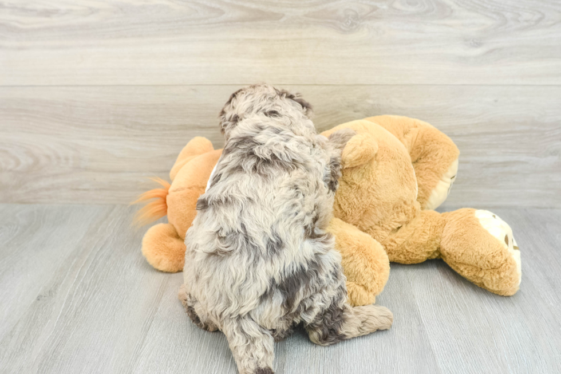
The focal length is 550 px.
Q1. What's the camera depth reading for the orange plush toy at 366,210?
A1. 0.679m

